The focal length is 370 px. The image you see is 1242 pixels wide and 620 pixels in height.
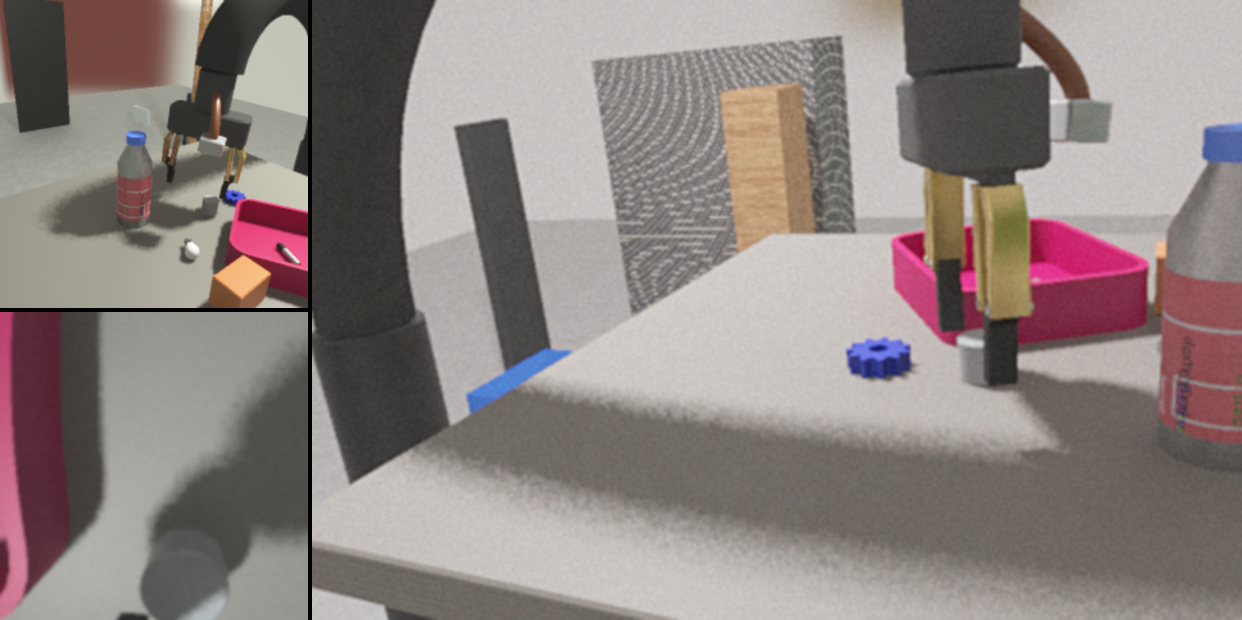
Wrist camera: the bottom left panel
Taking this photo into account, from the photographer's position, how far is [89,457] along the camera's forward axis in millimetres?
140

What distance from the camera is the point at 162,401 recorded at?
0.441ft

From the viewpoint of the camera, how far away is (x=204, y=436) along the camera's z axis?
13.4 centimetres

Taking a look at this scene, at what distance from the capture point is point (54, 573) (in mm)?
148

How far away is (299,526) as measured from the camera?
13.4 cm

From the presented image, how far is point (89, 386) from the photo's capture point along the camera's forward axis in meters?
0.137
